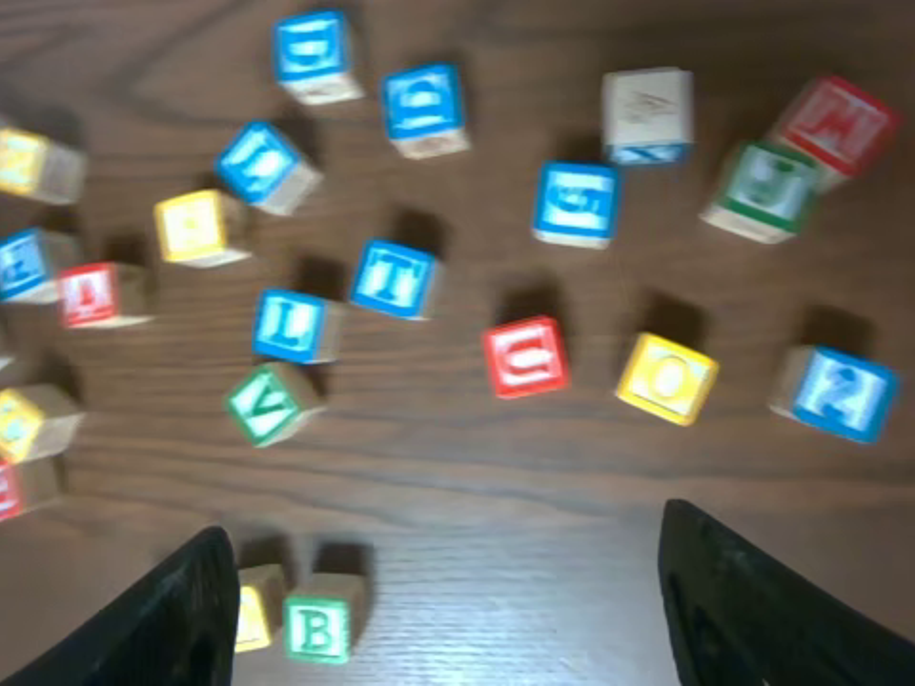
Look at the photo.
The remaining forward travel before the fingers are even with the yellow block @ (12, 420) is 20.0 cm.
For the TCP to aim directly at the green cube @ (767, 197), the required in-plane correction is 13.4 cm to the right and 2.1 cm up.
The distance from the fingertips to the yellow-topped cube @ (670, 374) is 18.9 cm.
Moving straight along its axis, the tool tip reaches the level of the green cube @ (767, 197) after 17.7 cm.
Relative to my fingers, the yellow block @ (12, 420) is on my left.
